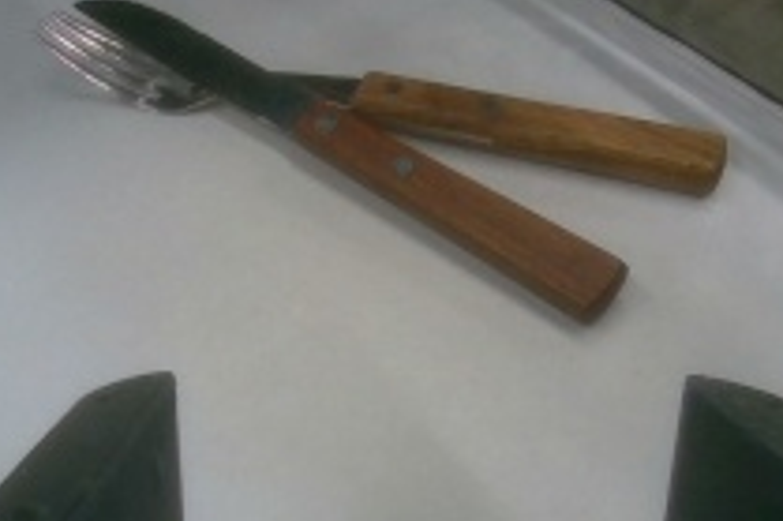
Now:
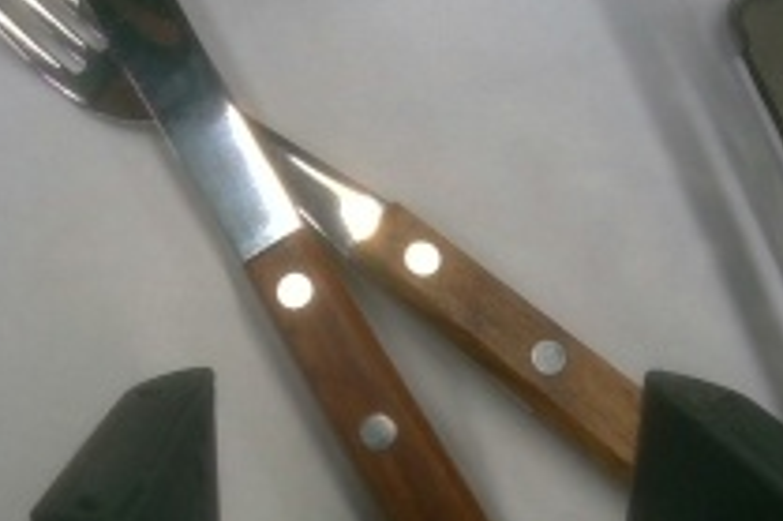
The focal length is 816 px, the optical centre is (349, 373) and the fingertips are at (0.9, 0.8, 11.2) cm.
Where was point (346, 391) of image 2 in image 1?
[374, 155]
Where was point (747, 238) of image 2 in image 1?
[589, 38]
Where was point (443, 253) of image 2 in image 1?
[406, 82]
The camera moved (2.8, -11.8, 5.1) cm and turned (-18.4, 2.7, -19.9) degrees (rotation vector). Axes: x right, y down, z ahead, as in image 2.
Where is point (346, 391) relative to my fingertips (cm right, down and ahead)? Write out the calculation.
Match in image 1: (374, 155)
Lens distortion: small
With the camera's turn undone = (374, 155) rotated by (18.4, -2.7, 19.9) degrees = (470, -138)
Shift in y = -138 - 391 = -529 px
Pixels from centre = -138 - 373 = -511 px
Depth = (focal length * move down - pixels from centre * move ahead) / shift = (816 * (-11.8) - (-511) * 5.1) / (-529) = (-9628.8 - (-2606.1)) / (-529) = -7022.7 / (-529) = 13.3 cm
Right of the camera = (x - centre x) * depth / focal length = (346 - 349) * 13.3 / 816 = 0.0 cm
Down from the camera = (y - centre y) * depth / focal length = (391 - 373) * 13.3 / 816 = 0.3 cm
From the fingertips = (right, down, depth) - fingertips = (0.0, 0.3, 13.3) - (0.9, 0.8, 11.2) = (-0.9, -0.5, 2.1) cm
Is that point where the fingertips would close? no
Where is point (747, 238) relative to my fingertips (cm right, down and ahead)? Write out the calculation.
Match in image 1: (589, 38)
Lens distortion: small
With the camera's turn undone = (589, 38) rotated by (18.4, -2.7, 19.9) degrees = (756, -187)
Shift in y = -187 - 238 = -425 px
Pixels from centre = -187 - 373 = -560 px
Depth = (focal length * move down - pixels from centre * move ahead) / shift = (816 * (-11.8) - (-560) * 5.1) / (-425) = (-9628.8 - (-2856)) / (-425) = -6772.8 / (-425) = 15.9 cm
Right of the camera = (x - centre x) * depth / focal length = (747 - 349) * 15.9 / 816 = 7.8 cm
Down from the camera = (y - centre y) * depth / focal length = (238 - 373) * 15.9 / 816 = -2.6 cm
From the fingertips = (right, down, depth) - fingertips = (7.8, -2.6, 15.9) - (0.9, 0.8, 11.2) = (6.9, -3.4, 4.7) cm
Is that point where the fingertips would close? no
